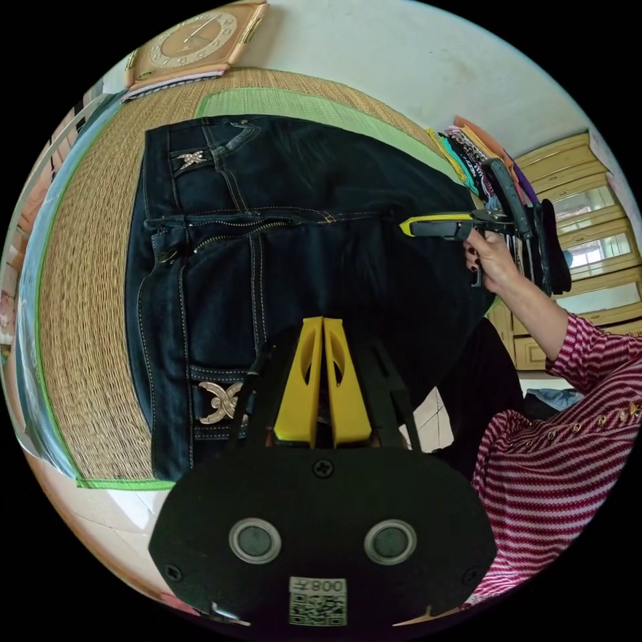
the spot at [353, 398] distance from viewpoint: 7.4cm.
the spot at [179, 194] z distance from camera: 15.8cm.
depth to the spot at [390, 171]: 35.9cm.
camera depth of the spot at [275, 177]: 21.9cm.
